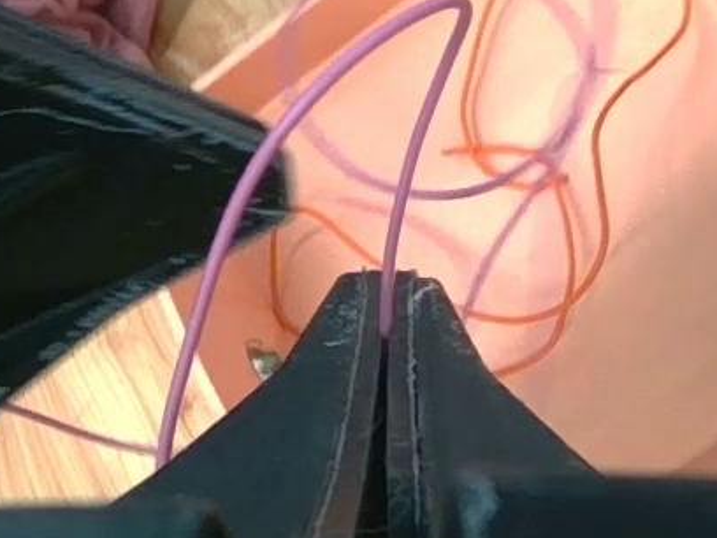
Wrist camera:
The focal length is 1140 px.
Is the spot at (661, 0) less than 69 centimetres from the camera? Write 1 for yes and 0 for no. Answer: 1
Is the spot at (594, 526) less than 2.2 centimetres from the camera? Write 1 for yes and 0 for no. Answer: 0
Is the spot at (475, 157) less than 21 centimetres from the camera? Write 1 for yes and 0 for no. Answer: 0
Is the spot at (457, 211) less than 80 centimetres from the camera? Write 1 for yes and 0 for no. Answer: 1
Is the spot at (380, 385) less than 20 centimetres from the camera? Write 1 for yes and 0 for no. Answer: 1
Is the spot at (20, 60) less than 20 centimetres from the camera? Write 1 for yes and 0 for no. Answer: 1
